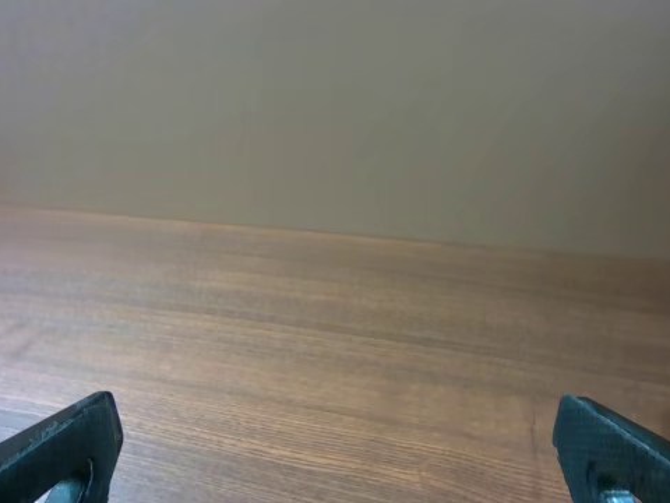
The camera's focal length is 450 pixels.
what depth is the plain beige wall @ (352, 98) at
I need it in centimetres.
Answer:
55.1cm.
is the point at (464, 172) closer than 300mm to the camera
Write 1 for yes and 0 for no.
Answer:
0
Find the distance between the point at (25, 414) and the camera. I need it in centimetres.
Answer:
34.5cm.
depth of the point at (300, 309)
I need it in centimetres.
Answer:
47.1cm.
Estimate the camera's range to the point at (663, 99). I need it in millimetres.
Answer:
473mm.
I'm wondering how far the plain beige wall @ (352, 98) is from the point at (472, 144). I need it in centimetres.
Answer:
15.6cm.
